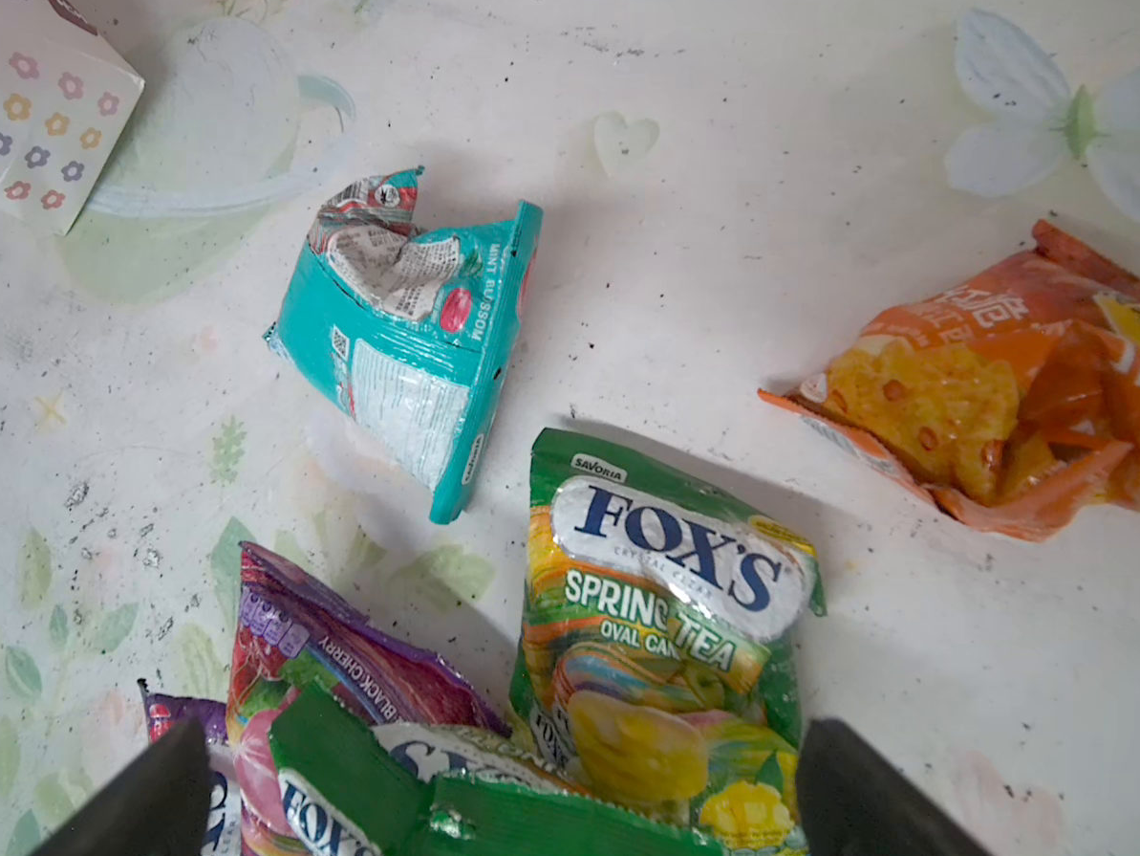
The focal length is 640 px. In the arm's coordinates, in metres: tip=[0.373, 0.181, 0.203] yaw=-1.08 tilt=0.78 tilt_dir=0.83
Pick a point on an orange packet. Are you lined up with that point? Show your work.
Orange packet: pixel (1035, 394)
Where the gripper would land, going straight down: (624, 652)
Error right in the image ≈ 0.125 m
Error up in the image ≈ 0.071 m
Image right, in the arm's axes = (cos(yaw), sin(yaw)) = (cos(-1.08), sin(-1.08)) = (0.471, -0.882)
Image up, in the arm's axes = (-sin(yaw), cos(yaw)) = (0.882, 0.471)
Move = error right × image right + error up × image up = 0.125 × (0.471, -0.882) + 0.071 × (0.882, 0.471) = (0.121, -0.077) m
New position = tip + move = (0.373, 0.181) + (0.121, -0.077) = (0.494, 0.104) m
Distance to move = √(0.121² + (-0.077)²) = 0.143 m
Lined up (within 0.02 m)? 0.143 ≥ 0.02, so no
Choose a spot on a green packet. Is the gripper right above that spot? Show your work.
Green packet: pixel (462, 848)
Where the gripper would land, going straight down: (624, 652)
Error right in the image ≈ -0.037 m
Error up in the image ≈ -0.040 m
Image right, in the arm's axes = (cos(yaw), sin(yaw)) = (cos(-1.08), sin(-1.08)) = (0.471, -0.882)
Image up, in the arm's axes = (-sin(yaw), cos(yaw)) = (0.882, 0.471)
Move = error right × image right + error up × image up = -0.037 × (0.471, -0.882) + (-0.040) × (0.882, 0.471) = (-0.053, 0.014) m
New position = tip + move = (0.373, 0.181) + (-0.053, 0.014) = (0.320, 0.195) m
Distance to move = √((-0.053)² + 0.014²) = 0.055 m
Lined up (within 0.02 m)? 0.055 ≥ 0.02, so no
